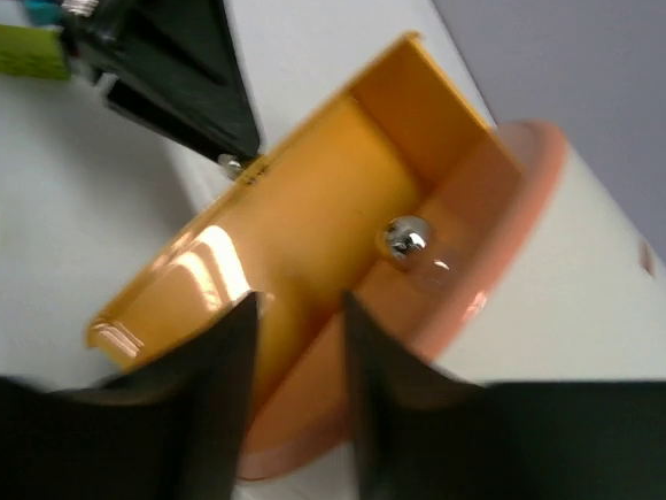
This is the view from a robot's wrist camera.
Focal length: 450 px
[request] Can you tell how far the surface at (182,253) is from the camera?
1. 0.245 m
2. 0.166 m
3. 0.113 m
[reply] 1
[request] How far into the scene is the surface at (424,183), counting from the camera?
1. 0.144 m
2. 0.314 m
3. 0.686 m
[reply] 2
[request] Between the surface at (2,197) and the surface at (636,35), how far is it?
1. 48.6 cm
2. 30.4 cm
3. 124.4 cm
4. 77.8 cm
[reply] 1
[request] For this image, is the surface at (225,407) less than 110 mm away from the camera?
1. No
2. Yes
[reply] 2
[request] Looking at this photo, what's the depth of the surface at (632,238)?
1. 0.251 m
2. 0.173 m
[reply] 2
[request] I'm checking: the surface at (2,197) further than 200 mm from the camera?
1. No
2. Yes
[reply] 2
